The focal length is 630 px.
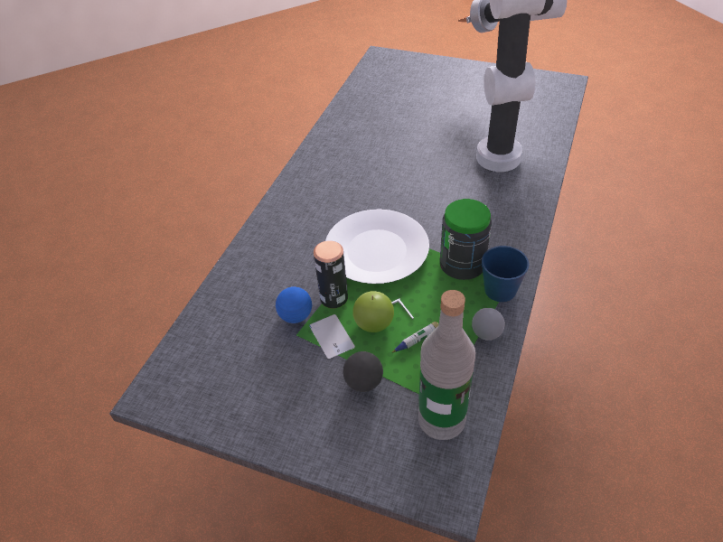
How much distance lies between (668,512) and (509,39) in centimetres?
115.6

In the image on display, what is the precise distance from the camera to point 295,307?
111.8 centimetres

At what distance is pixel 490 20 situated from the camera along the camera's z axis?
4.973 feet

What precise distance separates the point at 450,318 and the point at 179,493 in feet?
3.607

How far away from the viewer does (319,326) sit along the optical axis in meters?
1.155

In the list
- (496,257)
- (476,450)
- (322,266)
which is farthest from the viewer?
(496,257)

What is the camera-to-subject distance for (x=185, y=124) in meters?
2.712

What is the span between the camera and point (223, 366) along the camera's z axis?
3.637 ft

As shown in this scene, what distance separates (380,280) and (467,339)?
37.0 cm

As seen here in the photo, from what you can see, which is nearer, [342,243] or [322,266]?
[322,266]

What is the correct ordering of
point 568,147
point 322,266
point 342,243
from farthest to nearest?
1. point 568,147
2. point 342,243
3. point 322,266

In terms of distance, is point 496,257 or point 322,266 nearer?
point 322,266

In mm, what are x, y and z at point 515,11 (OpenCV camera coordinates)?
(291, -491, 1191)

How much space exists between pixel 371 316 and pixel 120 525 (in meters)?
0.935

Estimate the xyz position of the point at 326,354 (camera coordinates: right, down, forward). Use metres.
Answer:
(-0.061, 0.148, 1.112)

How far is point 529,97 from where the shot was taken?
1.311 metres

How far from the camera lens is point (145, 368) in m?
1.114

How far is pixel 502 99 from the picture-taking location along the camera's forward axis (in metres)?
1.305

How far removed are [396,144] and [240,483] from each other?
937 millimetres

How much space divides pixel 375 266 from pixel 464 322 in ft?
0.701

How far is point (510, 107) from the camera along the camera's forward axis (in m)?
1.331

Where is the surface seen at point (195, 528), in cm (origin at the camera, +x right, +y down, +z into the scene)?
(-40.3, 62.8, 153.2)

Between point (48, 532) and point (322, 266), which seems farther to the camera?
point (48, 532)
